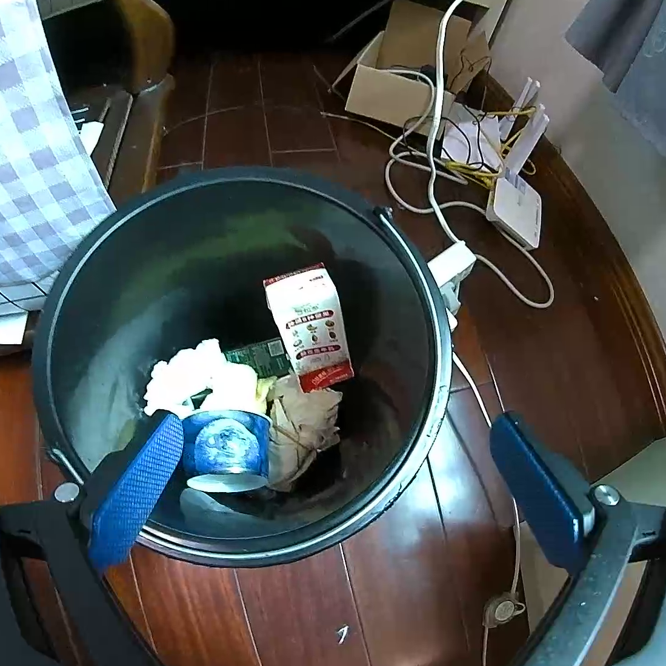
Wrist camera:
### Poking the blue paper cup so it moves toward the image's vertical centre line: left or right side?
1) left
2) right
1

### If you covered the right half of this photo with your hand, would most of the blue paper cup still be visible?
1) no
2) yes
2

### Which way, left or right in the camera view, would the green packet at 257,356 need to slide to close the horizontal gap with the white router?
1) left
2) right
2

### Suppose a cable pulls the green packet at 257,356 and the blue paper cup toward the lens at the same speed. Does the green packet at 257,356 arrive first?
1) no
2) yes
1

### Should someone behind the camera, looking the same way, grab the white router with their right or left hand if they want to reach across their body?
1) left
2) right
1

